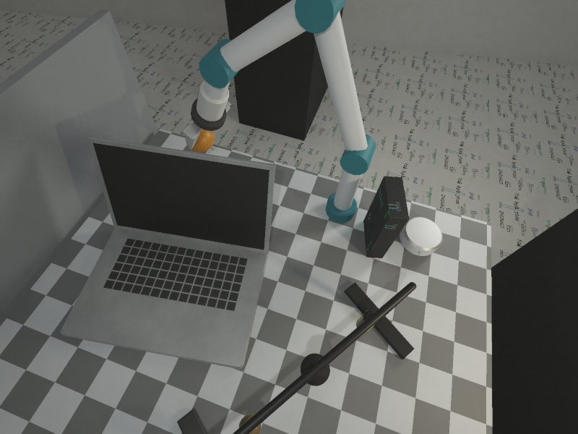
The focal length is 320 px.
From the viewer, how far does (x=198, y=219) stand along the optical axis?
2.132 ft

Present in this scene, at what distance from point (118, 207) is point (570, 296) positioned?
2.980 ft

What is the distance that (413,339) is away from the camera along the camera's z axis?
24.02 inches

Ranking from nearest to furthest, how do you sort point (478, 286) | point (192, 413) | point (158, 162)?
point (192, 413) → point (158, 162) → point (478, 286)

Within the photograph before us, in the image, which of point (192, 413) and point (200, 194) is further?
point (200, 194)

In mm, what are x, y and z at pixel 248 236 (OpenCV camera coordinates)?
(-84, 41, 659)

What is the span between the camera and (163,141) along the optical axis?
2.810 feet

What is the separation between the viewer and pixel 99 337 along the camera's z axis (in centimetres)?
57.8

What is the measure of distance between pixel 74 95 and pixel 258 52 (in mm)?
404

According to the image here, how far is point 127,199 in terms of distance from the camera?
2.113ft

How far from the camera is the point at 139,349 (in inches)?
22.50

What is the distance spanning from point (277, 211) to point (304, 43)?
3.781 ft

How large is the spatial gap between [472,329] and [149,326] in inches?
24.39

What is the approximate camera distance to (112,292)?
0.623 metres

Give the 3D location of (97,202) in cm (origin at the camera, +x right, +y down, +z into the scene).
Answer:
(-46.1, -3.6, 76.6)

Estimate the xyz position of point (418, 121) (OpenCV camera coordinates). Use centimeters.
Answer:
(90.3, -66.1, 221.9)

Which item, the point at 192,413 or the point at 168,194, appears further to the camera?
the point at 168,194

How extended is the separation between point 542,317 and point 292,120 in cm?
160.7

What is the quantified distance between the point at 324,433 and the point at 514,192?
6.469 feet

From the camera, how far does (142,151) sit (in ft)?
1.878

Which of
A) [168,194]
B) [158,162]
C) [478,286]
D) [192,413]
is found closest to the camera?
[192,413]

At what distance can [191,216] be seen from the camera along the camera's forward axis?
0.648 m
